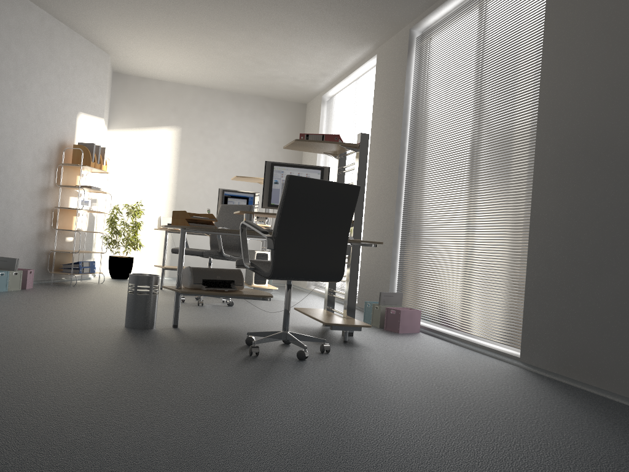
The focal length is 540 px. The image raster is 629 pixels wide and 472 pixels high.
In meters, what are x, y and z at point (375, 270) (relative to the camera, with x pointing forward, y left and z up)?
(5.81, -0.65, -0.36)

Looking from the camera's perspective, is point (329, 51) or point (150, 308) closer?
point (150, 308)

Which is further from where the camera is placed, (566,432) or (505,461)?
(566,432)

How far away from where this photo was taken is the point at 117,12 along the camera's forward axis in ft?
19.1

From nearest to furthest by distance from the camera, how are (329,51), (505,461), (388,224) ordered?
(505,461)
(388,224)
(329,51)

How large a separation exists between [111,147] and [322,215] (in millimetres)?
5847

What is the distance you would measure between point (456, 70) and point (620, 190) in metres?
2.20

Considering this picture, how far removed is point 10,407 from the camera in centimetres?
194

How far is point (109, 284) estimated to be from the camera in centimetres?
672

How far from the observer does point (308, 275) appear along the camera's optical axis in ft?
10.5

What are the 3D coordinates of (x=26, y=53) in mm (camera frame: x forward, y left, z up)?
(5713, 3024, 1916)

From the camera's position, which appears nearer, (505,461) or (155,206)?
(505,461)

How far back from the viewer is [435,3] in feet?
16.5

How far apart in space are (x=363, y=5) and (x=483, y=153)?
2.01m

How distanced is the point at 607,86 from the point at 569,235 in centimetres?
86

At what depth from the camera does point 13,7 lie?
5483 millimetres

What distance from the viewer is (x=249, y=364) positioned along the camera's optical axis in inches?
116

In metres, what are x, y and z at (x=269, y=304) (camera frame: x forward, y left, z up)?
(5.92, 0.48, -0.74)

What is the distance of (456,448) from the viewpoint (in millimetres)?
1891

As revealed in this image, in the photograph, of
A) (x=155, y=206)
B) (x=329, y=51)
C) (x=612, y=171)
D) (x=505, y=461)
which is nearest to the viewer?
(x=505, y=461)

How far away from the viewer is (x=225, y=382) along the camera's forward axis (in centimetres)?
252

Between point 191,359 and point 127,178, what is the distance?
5772 millimetres

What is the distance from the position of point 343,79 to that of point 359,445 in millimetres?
6140
